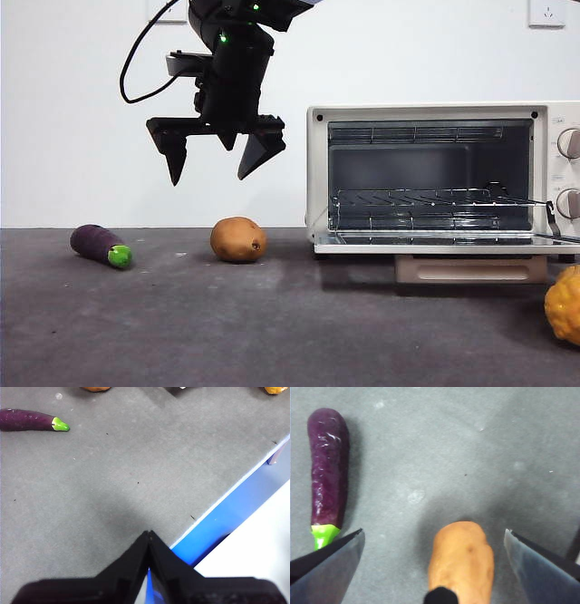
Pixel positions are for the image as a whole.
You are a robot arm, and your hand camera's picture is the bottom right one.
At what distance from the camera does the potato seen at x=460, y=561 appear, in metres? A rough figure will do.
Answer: 0.19 m.
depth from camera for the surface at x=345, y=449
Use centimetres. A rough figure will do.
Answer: 24 cm.
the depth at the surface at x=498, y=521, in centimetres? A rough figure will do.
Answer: 26 cm.
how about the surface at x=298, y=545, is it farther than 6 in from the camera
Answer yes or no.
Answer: Yes.
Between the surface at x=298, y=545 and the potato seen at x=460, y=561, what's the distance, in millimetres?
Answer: 177 mm.
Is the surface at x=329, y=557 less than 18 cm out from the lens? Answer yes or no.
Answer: Yes.
